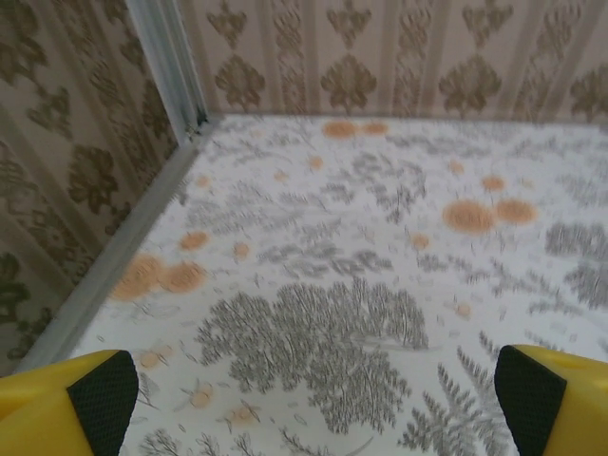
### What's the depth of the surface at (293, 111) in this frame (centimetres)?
49.4 centimetres

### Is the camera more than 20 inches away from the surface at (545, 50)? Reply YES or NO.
NO

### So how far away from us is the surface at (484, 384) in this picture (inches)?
8.7 inches

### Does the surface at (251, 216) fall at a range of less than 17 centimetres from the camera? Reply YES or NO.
NO

